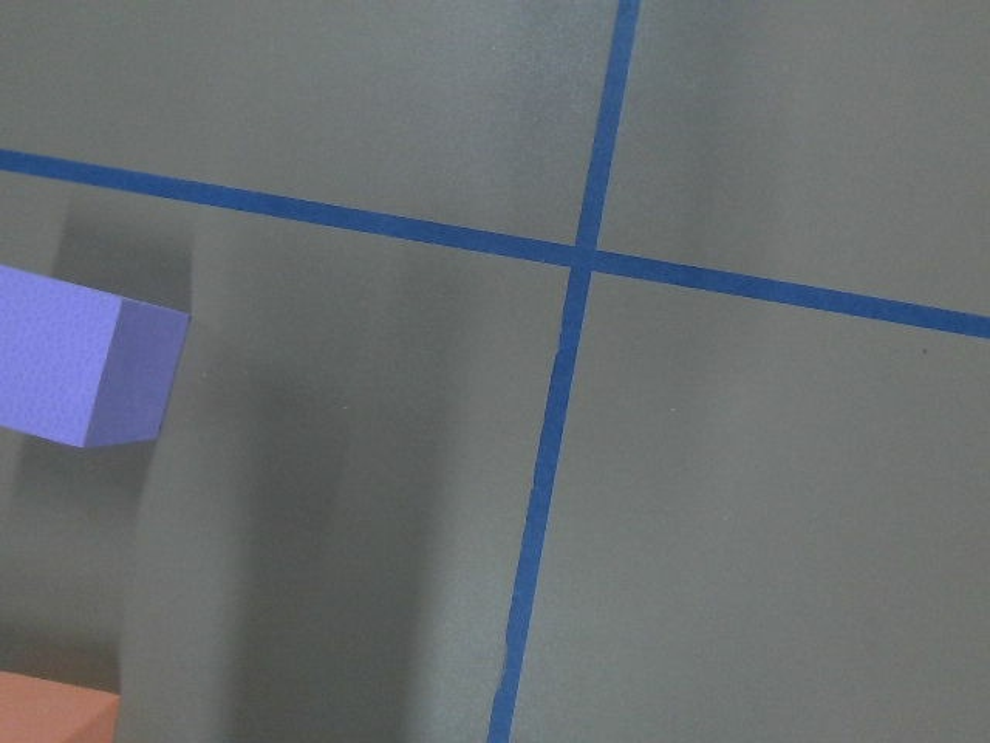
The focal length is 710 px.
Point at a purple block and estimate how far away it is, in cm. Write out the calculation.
Location: (87, 355)
Endpoints: (57, 440), (95, 291)
Apparent size = √((95 - 57)² + (440 - 291)²) = 154 px
Physical size ≈ 5.9 cm
Distance from the camera = focal length · physical size / apparent size = 710 · 5.9 / 154 = 27.2 cm
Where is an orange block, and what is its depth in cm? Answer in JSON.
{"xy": [39, 711], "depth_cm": 30.6}
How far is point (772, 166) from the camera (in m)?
0.337
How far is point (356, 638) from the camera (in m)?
0.332
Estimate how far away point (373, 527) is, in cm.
33.4
